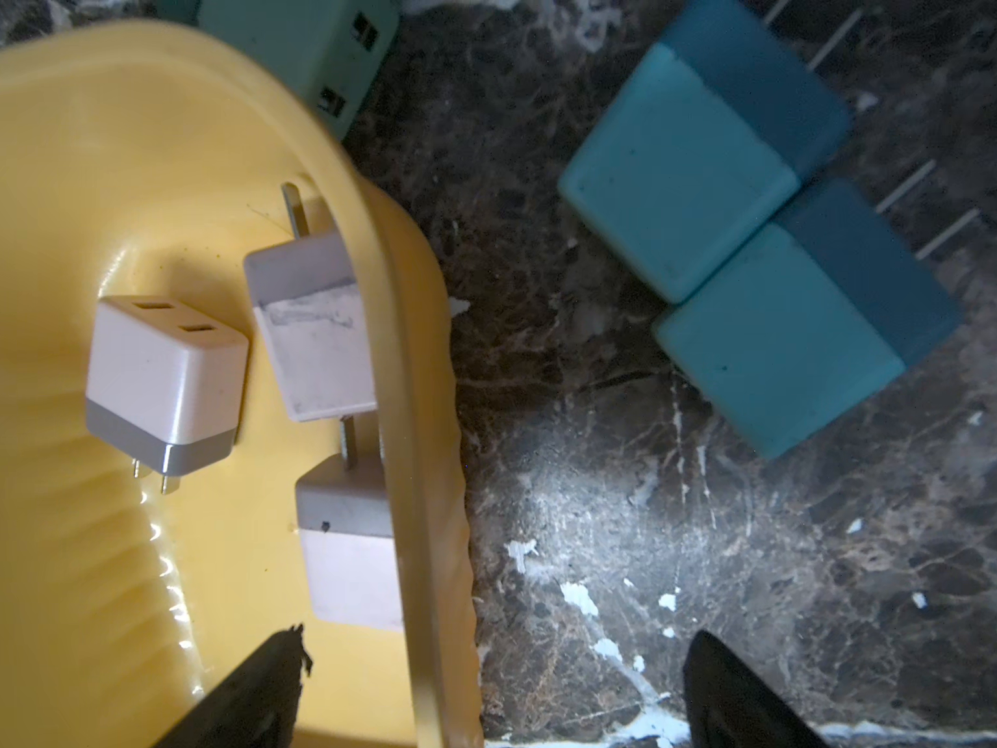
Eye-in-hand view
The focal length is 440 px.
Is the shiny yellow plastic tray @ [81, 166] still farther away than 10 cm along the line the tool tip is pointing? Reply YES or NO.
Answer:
NO
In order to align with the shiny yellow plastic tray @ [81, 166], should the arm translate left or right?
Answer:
left
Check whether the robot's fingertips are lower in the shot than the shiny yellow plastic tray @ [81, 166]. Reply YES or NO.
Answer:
YES
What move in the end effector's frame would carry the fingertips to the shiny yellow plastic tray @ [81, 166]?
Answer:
left: 10.7 cm; up: 8.7 cm; forward: 6.3 cm
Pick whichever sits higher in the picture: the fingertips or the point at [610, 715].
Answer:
the fingertips
